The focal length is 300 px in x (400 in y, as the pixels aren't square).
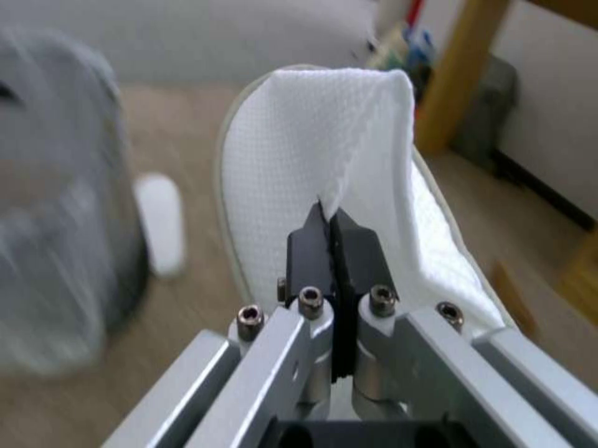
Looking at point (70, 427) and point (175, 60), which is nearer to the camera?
point (70, 427)

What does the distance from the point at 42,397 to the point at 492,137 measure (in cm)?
177.2

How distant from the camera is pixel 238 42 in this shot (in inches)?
67.54

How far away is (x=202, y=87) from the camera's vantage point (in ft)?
4.114

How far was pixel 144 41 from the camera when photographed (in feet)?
4.593

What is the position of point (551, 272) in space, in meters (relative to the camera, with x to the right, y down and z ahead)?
(0.895, 0.135, 1.047)

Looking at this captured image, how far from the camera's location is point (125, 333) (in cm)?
56.0

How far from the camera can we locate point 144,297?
0.613 meters

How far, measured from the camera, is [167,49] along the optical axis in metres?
1.407

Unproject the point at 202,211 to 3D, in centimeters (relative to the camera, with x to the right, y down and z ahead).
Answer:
(-25.9, -2.2, 80.7)

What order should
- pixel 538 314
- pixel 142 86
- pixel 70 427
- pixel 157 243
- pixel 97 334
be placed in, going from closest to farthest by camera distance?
pixel 70 427 → pixel 97 334 → pixel 157 243 → pixel 538 314 → pixel 142 86

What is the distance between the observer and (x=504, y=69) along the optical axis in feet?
4.698

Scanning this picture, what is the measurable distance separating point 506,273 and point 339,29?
7.004ft

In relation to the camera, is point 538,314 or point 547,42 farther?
point 547,42

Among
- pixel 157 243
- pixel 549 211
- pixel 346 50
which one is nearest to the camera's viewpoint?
pixel 157 243

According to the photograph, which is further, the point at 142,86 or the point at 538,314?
the point at 142,86

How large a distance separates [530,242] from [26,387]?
1.484 metres

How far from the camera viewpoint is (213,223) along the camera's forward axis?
0.791m

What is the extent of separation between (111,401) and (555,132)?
1.884 m

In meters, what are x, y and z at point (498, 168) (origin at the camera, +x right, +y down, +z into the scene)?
(1.002, -0.201, 1.489)

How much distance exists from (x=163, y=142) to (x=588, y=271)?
1394 mm

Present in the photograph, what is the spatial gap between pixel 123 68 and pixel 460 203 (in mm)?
1407

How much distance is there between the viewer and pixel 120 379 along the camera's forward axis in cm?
51.0
